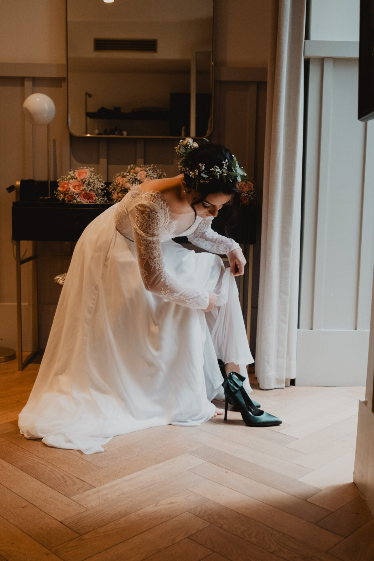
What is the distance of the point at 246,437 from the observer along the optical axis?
2.03 m

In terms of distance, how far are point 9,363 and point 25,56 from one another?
6.35 feet

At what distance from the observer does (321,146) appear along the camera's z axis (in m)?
2.61

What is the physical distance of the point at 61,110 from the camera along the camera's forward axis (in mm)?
3139

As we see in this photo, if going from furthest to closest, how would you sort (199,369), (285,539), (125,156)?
(125,156) → (199,369) → (285,539)

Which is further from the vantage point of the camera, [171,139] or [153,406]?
[171,139]

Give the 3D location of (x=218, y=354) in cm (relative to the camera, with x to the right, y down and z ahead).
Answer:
(15, 36, 239)

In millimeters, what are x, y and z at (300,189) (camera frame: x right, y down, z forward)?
(602, -483, 2609)

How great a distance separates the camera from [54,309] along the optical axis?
130 inches

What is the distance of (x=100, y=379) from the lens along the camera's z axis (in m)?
2.10

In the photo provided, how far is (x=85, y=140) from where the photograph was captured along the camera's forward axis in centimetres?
317

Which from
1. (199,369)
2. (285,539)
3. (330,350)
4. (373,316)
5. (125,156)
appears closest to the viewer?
(285,539)

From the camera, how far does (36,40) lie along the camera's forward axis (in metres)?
3.10

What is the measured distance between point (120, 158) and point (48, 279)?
3.04 ft

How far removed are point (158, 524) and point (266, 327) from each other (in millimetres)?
1374

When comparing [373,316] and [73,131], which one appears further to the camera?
[73,131]

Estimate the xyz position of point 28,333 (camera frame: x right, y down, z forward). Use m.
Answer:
(-1.07, 0.36, 3.34)

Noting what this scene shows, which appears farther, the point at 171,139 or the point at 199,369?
the point at 171,139

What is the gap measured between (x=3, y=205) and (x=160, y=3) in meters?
1.60

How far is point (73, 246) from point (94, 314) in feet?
4.08

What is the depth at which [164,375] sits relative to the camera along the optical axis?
215cm

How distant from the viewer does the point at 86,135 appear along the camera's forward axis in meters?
3.11

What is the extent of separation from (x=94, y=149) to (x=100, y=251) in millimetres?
1246
